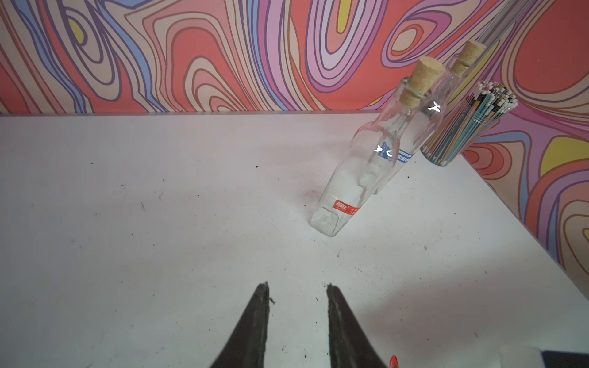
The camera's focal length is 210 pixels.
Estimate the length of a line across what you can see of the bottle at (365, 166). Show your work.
Physical span ≈ 26.9 cm
Edge pixels: (327, 235), (426, 56)
Span in pixels = √((426 − 327)² + (235 − 56)²) = 205 px
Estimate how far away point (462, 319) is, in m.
0.34
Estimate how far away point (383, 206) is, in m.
0.43
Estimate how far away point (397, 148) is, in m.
0.22
